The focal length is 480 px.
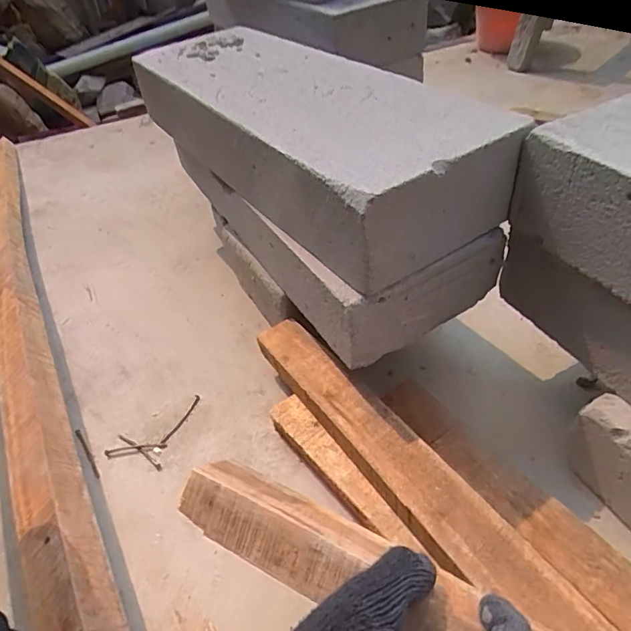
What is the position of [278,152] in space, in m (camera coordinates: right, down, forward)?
(-0.036, -0.158, 0.465)

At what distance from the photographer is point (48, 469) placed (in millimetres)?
482

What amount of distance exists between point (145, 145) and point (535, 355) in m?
1.19

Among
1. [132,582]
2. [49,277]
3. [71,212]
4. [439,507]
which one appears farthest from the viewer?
[71,212]

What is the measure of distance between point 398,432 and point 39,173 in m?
1.27

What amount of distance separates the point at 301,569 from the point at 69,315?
680 millimetres

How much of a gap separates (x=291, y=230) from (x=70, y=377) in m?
0.41

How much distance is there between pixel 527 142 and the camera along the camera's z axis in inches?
18.02

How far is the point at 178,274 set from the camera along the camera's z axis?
2.871 feet

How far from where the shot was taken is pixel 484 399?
0.60 m

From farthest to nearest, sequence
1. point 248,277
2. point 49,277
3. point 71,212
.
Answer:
1. point 71,212
2. point 49,277
3. point 248,277

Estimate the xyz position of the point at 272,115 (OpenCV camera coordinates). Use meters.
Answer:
(-0.048, -0.221, 0.532)

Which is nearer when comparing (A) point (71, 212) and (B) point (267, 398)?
(B) point (267, 398)

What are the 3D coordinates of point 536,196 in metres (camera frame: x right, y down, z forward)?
(0.213, -0.115, 0.465)

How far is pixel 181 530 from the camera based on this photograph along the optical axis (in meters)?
0.51

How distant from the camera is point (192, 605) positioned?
1.495 feet

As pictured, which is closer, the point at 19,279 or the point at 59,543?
the point at 59,543

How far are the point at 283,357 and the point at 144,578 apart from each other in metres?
0.27

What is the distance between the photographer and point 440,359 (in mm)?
647

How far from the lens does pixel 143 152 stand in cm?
132.2

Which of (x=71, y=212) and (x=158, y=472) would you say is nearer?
(x=158, y=472)

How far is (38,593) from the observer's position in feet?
1.36

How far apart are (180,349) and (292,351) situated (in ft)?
0.70
